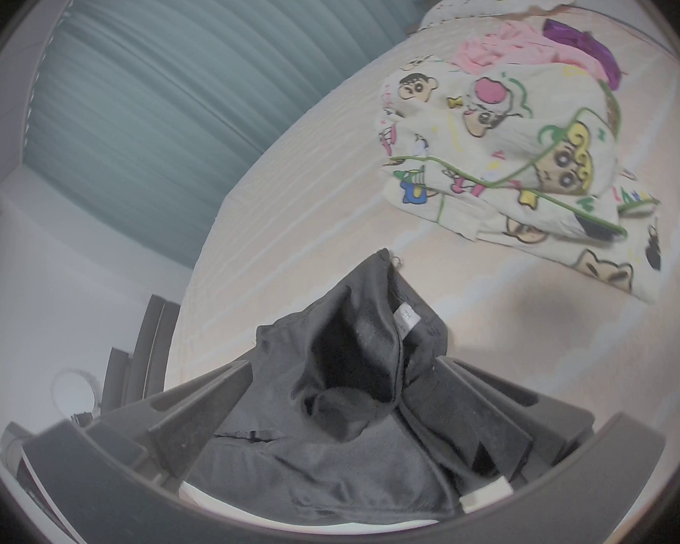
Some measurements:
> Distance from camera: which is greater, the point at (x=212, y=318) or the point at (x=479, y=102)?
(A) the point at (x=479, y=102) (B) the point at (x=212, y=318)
(B) the point at (x=212, y=318)
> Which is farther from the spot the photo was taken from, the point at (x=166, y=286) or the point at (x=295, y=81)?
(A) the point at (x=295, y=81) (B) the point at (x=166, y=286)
(B) the point at (x=166, y=286)
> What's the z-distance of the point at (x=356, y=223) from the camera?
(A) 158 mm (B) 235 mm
(B) 235 mm
